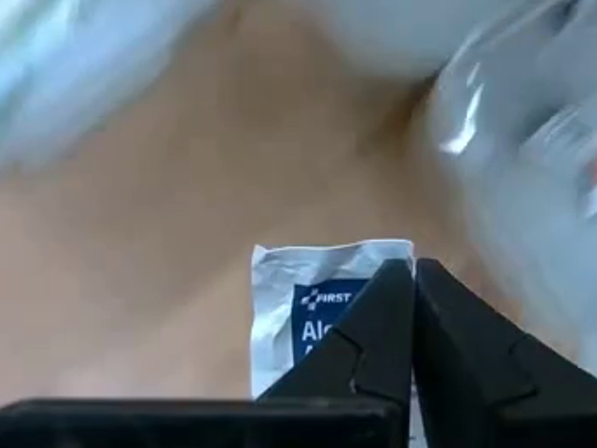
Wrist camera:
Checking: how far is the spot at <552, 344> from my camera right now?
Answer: 237 mm
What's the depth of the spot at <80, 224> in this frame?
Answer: 232 mm
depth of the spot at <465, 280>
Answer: 238 mm
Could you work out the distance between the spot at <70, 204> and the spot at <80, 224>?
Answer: 9 mm
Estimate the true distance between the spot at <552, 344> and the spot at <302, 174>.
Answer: 131 mm
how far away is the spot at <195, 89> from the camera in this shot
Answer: 232 mm
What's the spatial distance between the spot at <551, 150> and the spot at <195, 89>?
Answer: 153 mm
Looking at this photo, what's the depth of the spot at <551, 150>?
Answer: 234 mm
